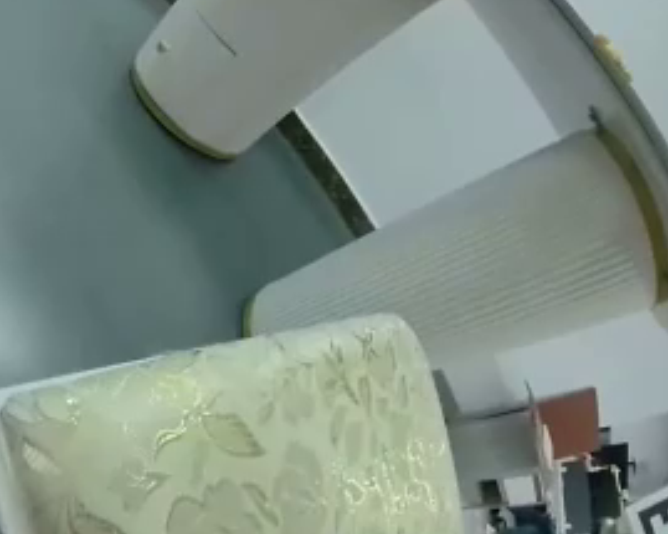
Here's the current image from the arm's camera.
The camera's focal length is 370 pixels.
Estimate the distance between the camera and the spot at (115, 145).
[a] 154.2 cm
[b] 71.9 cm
b
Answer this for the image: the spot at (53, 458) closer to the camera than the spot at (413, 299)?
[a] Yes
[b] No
a
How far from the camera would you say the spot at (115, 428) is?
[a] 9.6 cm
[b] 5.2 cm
a
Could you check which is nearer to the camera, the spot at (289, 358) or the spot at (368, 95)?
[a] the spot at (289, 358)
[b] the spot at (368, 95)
a
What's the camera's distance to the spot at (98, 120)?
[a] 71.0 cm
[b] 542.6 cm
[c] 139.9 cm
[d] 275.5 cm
a
